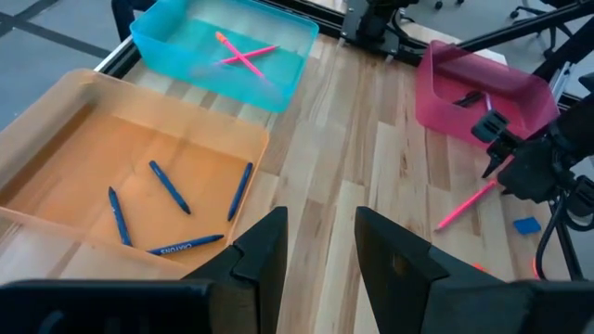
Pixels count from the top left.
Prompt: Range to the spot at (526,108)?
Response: The spot at (526,108) sits 62.0 centimeters from the camera.

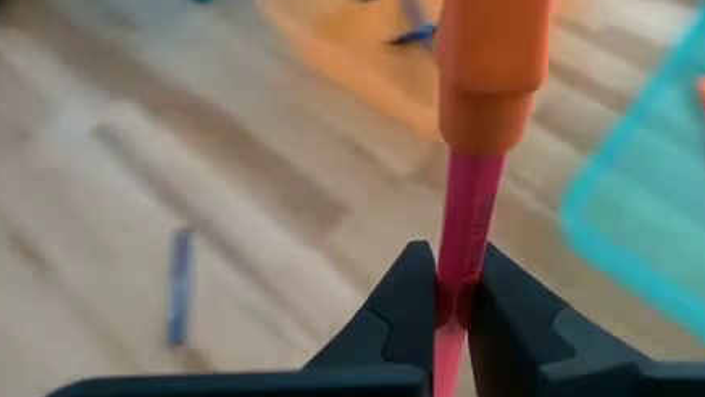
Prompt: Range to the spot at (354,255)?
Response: The spot at (354,255) sits 38.4 centimeters from the camera.

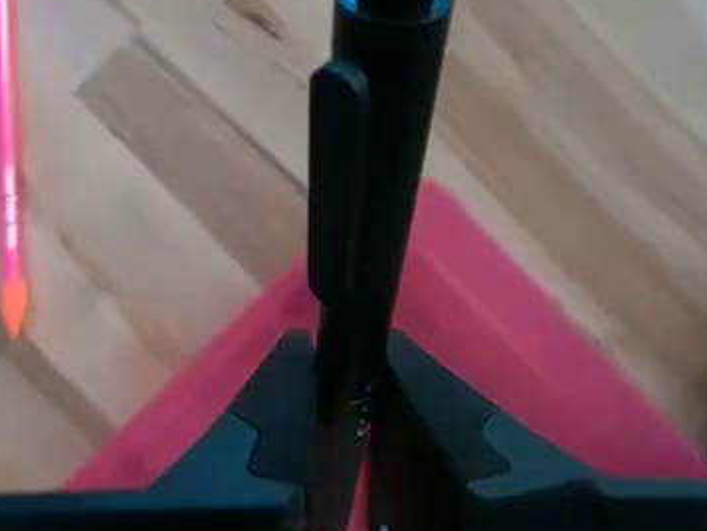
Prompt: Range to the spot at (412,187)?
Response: The spot at (412,187) sits 7.6 centimeters from the camera.

